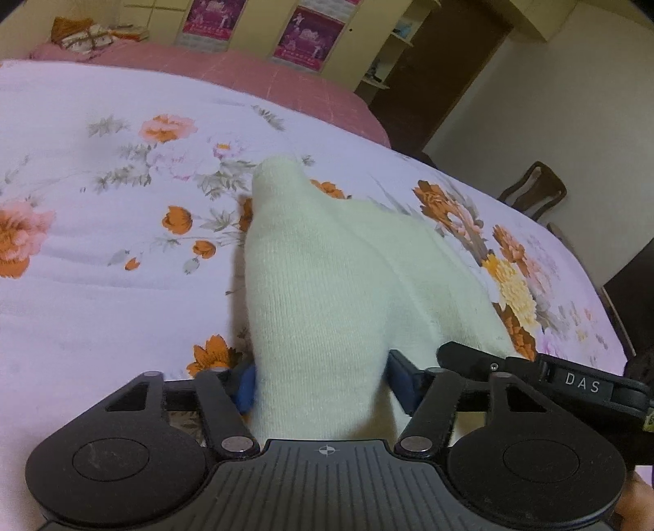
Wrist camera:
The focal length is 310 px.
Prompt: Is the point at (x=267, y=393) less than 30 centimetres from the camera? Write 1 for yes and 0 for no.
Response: 1

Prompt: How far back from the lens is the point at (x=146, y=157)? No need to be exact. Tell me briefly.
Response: Looks like 21 centimetres.

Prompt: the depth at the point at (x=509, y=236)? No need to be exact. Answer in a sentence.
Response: The camera is 47 centimetres from the point at (x=509, y=236).

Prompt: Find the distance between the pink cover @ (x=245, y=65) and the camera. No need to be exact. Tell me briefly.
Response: Somewhere near 126 centimetres.

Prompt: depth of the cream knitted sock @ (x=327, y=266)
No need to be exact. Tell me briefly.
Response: Around 16 centimetres.

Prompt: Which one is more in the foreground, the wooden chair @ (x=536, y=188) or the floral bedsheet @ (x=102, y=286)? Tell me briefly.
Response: The floral bedsheet, it seems.

